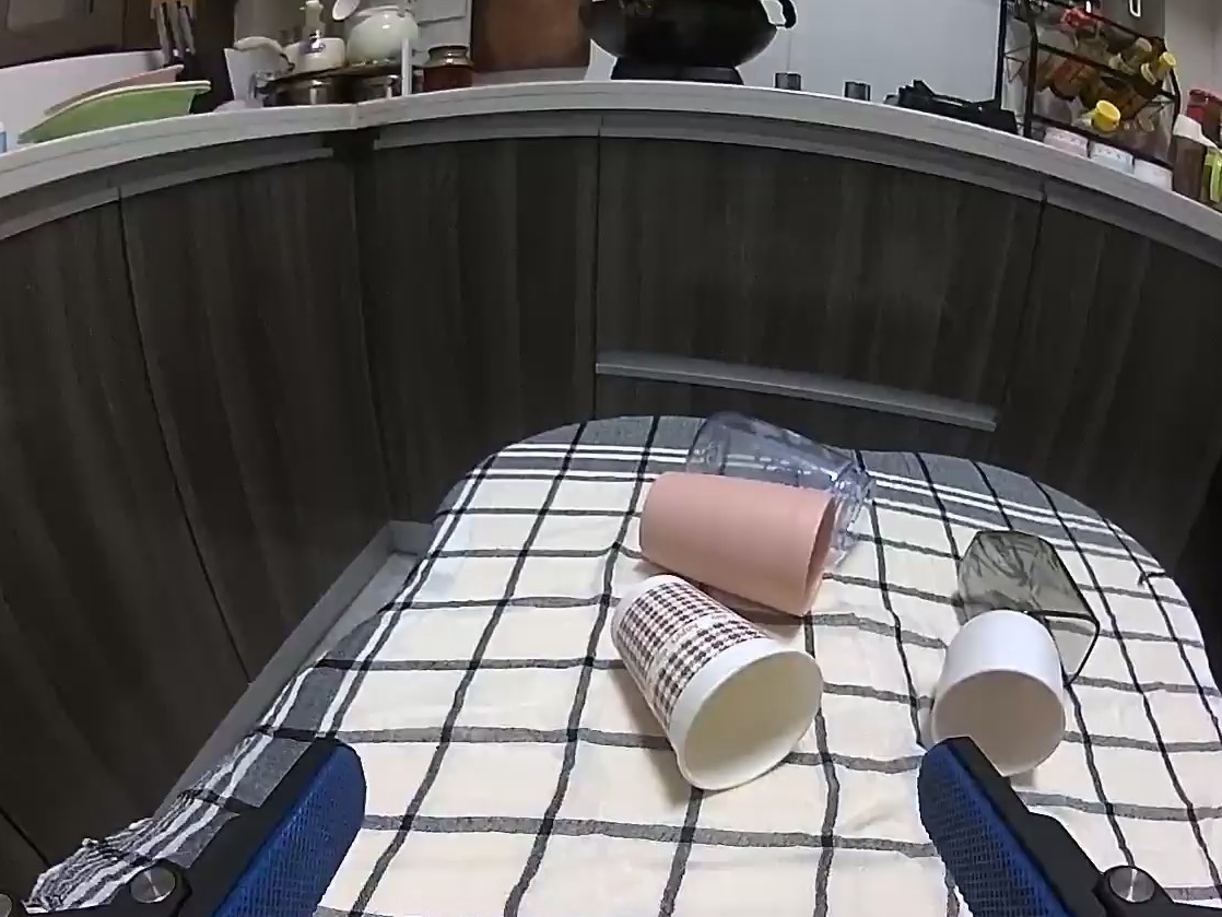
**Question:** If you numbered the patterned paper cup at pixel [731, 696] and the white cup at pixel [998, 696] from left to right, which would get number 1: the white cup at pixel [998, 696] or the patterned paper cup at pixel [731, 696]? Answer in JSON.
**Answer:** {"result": "the patterned paper cup"}

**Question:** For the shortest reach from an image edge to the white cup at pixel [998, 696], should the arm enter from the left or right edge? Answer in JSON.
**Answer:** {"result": "right"}

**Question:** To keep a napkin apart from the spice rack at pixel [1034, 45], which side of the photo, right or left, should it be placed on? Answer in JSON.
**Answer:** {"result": "left"}

